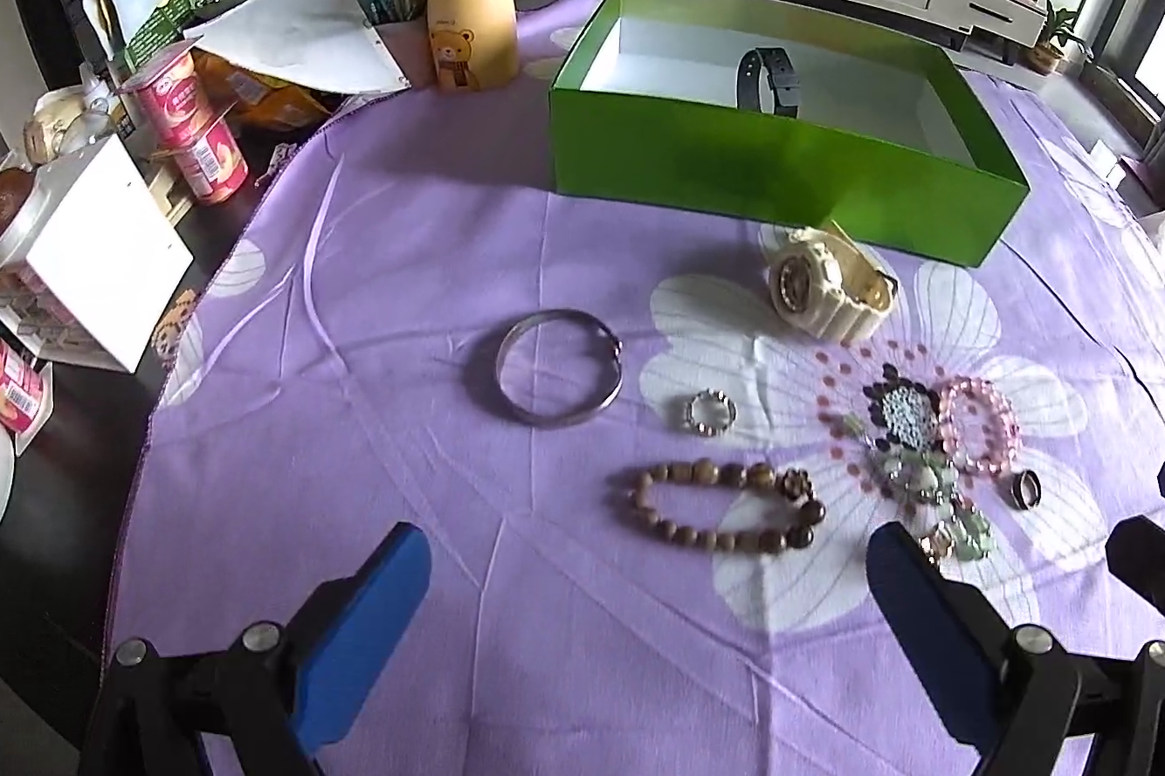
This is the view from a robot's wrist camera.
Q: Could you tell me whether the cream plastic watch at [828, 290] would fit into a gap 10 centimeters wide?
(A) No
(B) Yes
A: (B)
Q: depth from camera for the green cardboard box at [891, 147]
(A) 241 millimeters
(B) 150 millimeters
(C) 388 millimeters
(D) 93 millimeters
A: (A)
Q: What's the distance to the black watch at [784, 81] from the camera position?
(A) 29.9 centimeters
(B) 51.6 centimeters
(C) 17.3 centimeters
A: (A)
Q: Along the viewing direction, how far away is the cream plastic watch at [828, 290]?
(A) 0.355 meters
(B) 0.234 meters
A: (B)
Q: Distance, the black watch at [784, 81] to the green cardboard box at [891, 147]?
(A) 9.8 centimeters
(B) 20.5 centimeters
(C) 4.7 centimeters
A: (A)
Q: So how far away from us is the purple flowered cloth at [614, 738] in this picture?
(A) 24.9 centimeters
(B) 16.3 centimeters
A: (B)
